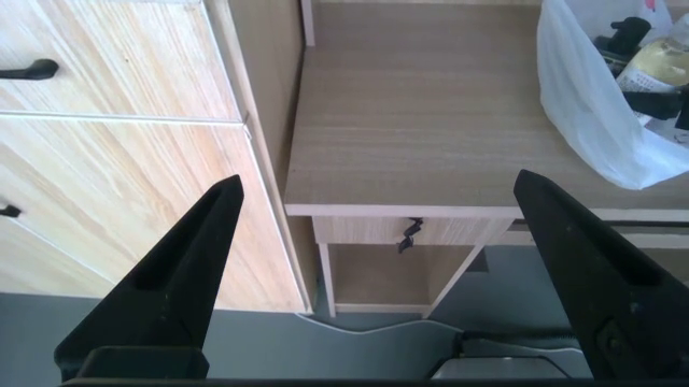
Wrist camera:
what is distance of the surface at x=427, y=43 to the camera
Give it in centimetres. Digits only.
62.6
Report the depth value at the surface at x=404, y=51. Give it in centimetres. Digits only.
61.2
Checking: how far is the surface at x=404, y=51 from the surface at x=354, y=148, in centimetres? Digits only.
24.1
